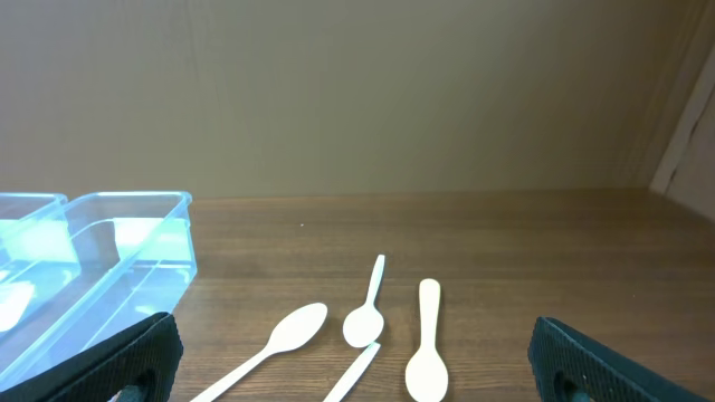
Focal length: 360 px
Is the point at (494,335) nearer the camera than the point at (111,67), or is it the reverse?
The point at (494,335) sits closer.
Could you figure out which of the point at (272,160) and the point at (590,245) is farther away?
The farther one is the point at (272,160).
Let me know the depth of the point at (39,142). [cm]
57.9 cm or so.
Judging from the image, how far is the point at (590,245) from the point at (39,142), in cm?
About 84.1 cm.
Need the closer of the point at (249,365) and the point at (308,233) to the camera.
That would be the point at (249,365).
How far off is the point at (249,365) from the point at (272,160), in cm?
About 36.3 cm.
